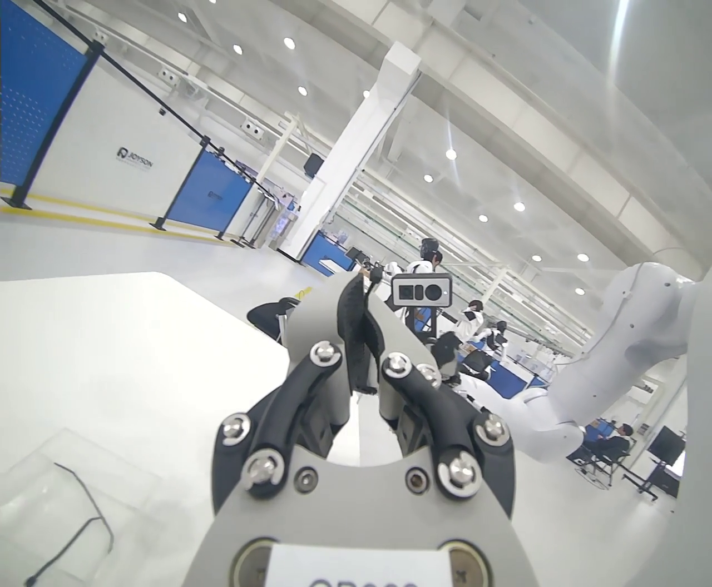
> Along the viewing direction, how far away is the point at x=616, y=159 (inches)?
roughly 122.5 in
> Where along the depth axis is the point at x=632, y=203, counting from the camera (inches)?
roughly 133.4 in
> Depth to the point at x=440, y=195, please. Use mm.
roughly 5475 mm
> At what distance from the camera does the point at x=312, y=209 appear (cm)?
roughly 422.9 cm
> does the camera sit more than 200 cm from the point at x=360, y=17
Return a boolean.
true
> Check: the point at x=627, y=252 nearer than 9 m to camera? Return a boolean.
true
